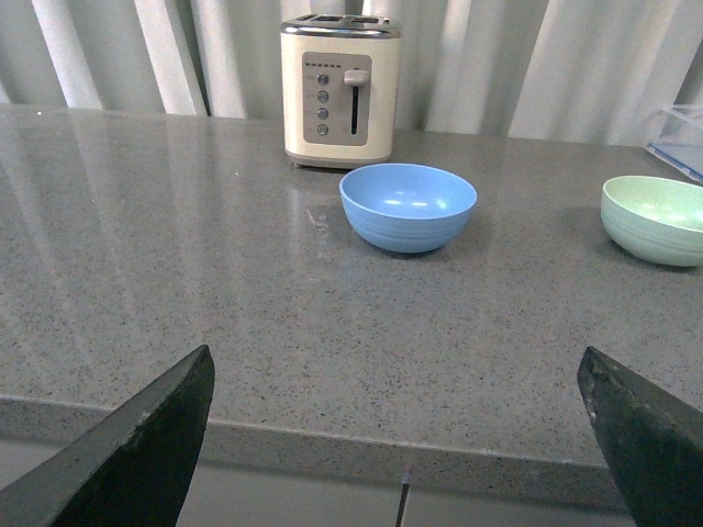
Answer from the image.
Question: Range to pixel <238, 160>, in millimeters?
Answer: 651

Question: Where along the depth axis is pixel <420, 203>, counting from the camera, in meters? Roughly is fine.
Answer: 0.49

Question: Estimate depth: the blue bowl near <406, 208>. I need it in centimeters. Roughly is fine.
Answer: 49

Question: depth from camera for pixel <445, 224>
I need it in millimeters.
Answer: 385

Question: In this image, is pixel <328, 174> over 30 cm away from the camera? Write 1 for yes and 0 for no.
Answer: 1

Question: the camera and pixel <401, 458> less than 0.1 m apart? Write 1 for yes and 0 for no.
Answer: 0

